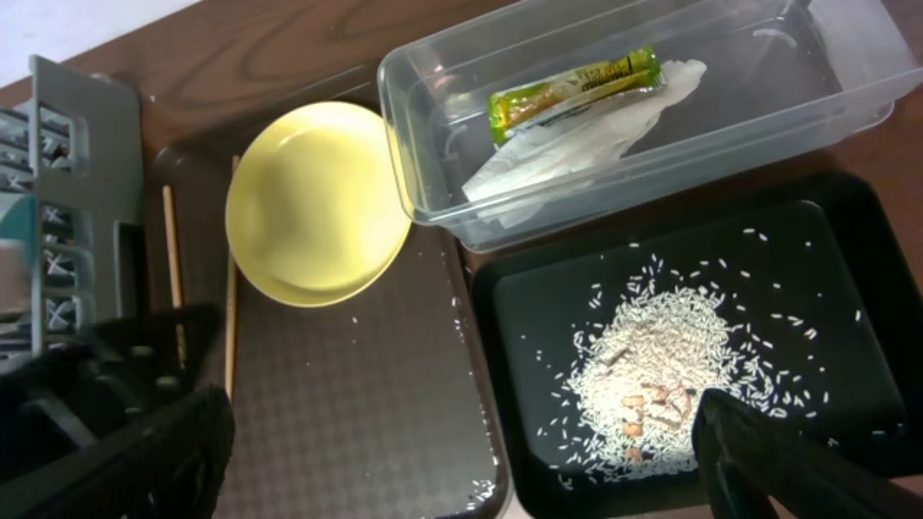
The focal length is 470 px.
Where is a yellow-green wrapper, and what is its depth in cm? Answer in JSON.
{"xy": [581, 85], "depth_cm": 36.2}
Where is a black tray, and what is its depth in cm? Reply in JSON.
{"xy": [844, 274], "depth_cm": 32.1}
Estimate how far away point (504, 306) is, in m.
0.377
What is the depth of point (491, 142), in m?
0.398
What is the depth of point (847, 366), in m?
0.312
